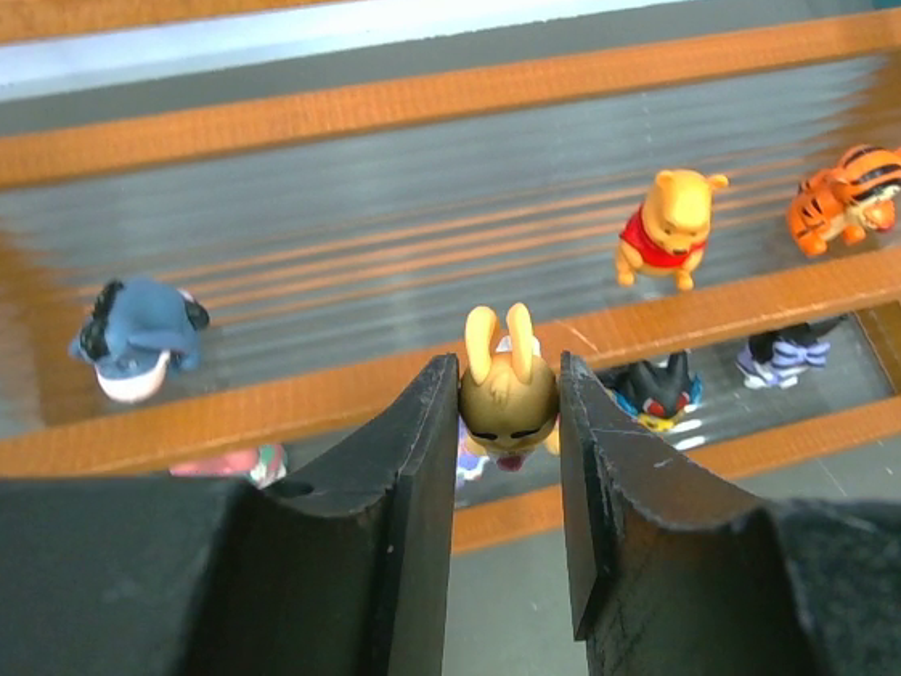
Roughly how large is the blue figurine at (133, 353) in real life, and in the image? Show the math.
Real span ≈ 4.0 cm
Opposite edges: (110, 396), (172, 285)
Apparent span = √((172 - 110)² + (396 - 285)²) = 127 px
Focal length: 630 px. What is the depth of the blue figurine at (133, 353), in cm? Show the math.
Distance from the camera = focal length · real span / apparent span = 630 · 4.0 / 127 = 19.8 cm
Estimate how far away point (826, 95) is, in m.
0.296
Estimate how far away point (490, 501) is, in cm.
34.2
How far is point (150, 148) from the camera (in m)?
0.254
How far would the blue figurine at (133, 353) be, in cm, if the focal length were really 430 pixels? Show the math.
Distance from the camera = focal length · real span / apparent span = 430 · 4.0 / 127 = 13.5 cm
